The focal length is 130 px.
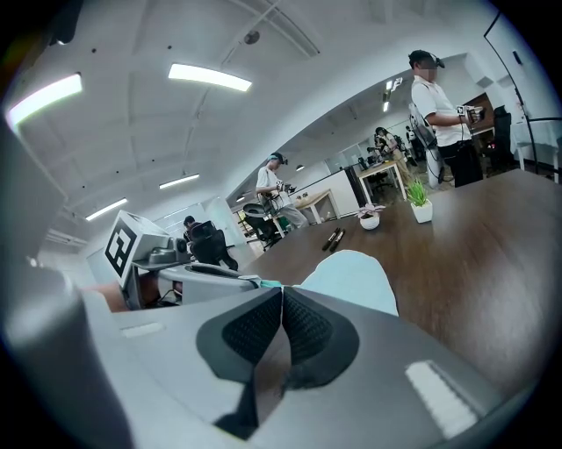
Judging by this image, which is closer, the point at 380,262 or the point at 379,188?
the point at 380,262

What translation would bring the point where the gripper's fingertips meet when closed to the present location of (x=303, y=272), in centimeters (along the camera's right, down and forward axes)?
(6.4, 9.2, 26.0)

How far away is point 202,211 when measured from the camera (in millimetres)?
4655

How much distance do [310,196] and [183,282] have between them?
251.6 cm

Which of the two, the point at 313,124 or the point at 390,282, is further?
the point at 313,124

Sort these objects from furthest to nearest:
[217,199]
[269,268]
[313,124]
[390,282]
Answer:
[217,199] → [313,124] → [269,268] → [390,282]

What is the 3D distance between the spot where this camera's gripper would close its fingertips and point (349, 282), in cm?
15.1

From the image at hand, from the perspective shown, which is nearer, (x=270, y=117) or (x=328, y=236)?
(x=328, y=236)

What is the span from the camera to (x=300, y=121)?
2356 millimetres

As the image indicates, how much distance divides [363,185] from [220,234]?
2636 millimetres

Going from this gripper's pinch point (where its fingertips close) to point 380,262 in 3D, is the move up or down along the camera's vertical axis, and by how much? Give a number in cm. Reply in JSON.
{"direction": "down", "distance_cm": 3.5}

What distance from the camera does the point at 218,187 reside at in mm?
5026

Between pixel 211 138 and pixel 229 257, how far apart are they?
142.45 inches

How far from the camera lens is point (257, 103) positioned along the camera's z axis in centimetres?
260.4

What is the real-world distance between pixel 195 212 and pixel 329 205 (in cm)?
468.1

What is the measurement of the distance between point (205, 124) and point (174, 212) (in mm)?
3161

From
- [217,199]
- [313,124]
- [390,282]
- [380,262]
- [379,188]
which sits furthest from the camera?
[217,199]

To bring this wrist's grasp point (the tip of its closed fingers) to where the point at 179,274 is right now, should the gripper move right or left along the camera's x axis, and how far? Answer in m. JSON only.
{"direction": "left", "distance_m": 0.096}

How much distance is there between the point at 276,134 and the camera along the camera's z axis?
2802 mm

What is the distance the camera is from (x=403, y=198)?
2002 mm

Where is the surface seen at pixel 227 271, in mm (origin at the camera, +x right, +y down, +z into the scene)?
(-76, 67, 167)

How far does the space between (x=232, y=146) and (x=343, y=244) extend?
15.076 ft

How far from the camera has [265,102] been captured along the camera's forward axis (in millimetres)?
2513

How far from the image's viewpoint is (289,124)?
8.285 ft

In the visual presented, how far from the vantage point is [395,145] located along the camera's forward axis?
199.3 centimetres

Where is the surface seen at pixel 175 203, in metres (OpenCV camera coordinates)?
(-3.905, -0.697, 3.967)

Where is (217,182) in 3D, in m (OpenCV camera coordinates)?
(-2.730, -1.630, 5.005)
